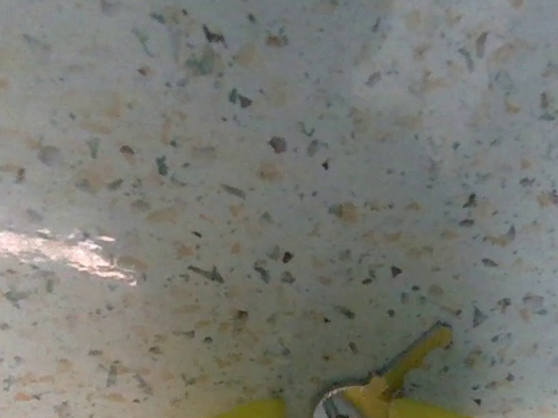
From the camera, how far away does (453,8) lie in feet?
0.21

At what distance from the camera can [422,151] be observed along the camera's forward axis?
7.1 centimetres

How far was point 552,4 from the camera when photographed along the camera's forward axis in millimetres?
63

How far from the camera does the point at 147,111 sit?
6.9 cm

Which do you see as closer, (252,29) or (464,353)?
(252,29)

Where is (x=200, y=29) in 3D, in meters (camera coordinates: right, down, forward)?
(-0.009, -0.022, 0.065)

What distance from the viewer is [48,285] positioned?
7.9cm

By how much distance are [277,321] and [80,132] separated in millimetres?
39

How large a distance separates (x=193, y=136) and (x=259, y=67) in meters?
0.01

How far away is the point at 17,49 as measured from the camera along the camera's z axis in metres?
0.07

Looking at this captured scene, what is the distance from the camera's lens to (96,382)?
8.7 centimetres

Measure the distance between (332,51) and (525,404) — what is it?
7.2 cm

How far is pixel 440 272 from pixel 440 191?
0.54 inches

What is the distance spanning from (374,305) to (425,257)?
11 mm

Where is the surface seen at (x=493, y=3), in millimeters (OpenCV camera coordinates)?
(27, -26, 63)

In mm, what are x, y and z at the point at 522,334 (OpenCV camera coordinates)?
(41, 21, 84)

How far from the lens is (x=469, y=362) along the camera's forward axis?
0.284 feet

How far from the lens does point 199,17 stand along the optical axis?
6.4 centimetres
